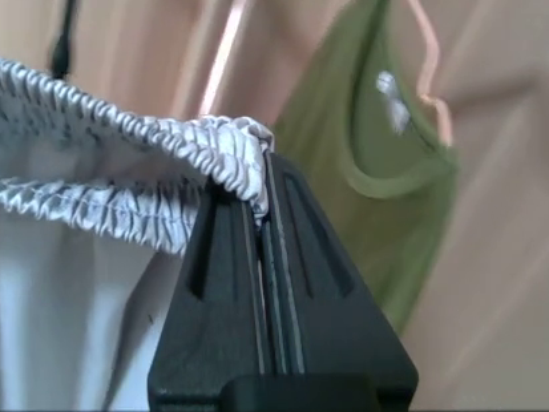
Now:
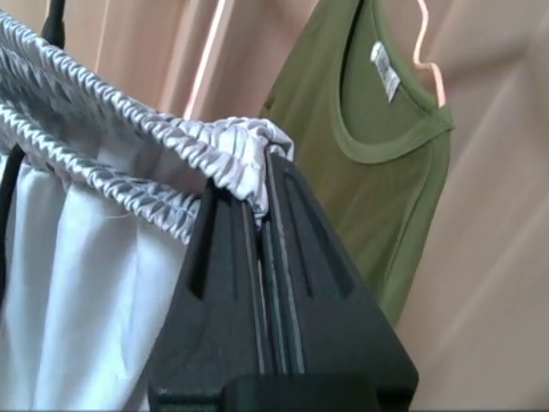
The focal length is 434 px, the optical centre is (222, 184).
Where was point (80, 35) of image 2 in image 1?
[90, 55]
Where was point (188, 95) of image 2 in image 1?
[195, 115]
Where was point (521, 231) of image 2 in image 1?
[531, 263]
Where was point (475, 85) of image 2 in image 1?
[483, 114]
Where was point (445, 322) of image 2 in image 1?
[453, 352]
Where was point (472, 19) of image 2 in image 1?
[482, 48]
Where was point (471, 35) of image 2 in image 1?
[480, 64]
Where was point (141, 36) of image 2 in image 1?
[150, 57]
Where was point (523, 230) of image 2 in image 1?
[532, 261]
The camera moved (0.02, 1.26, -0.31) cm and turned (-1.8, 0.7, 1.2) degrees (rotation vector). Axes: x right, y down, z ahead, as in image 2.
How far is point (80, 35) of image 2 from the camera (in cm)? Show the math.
In image 1: (90, 55)
Lens distortion: small
With the camera's turn undone = (90, 55) rotated by (1.8, -0.7, -1.2) degrees = (80, 42)
Disparity in y = 42 − 35 = 7 px, too small to triangulate
Estimated depth ≈ 77.2 cm
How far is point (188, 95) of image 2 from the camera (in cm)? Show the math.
In image 1: (195, 115)
Lens distortion: small
With the camera's turn undone = (195, 115) rotated by (1.8, -0.7, -1.2) degrees = (188, 102)
Disparity in y = 102 − 95 = 7 px, too small to triangulate
Estimated depth ≈ 68.8 cm
